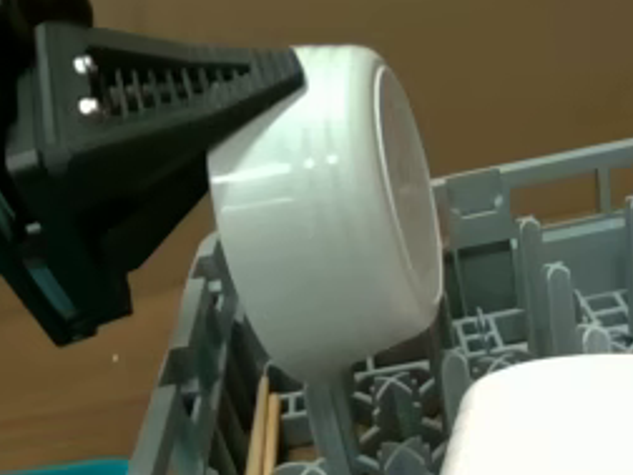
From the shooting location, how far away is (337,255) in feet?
0.76

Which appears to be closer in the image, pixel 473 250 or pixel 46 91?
pixel 46 91

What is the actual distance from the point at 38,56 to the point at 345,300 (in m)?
0.11

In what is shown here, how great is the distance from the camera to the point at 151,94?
0.23 metres

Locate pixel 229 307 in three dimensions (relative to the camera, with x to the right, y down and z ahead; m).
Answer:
(-0.046, 0.037, 0.429)

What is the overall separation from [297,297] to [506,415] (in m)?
0.07

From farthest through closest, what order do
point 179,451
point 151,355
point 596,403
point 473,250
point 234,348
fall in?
point 151,355 > point 473,250 > point 234,348 > point 179,451 > point 596,403

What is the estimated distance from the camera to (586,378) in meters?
0.22

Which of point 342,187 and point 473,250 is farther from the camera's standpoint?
point 473,250

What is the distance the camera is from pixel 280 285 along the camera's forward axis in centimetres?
23.7

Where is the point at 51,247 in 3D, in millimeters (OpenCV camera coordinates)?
(-73, 3, 222)

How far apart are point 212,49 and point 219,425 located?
176mm

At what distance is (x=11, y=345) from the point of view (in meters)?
0.62

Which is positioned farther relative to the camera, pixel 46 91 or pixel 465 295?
pixel 465 295

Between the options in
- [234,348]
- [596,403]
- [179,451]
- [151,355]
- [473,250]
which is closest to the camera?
[596,403]

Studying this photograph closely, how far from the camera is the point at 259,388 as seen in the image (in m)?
0.43

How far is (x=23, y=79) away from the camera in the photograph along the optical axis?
0.23m

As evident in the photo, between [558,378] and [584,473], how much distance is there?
33 mm

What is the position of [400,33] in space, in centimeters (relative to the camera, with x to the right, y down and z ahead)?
(5.8, -13.9, 56.7)

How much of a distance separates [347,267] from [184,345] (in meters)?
0.13

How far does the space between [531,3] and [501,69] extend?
0.152 feet

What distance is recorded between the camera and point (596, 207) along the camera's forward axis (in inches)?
17.57

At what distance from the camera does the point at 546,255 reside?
443mm
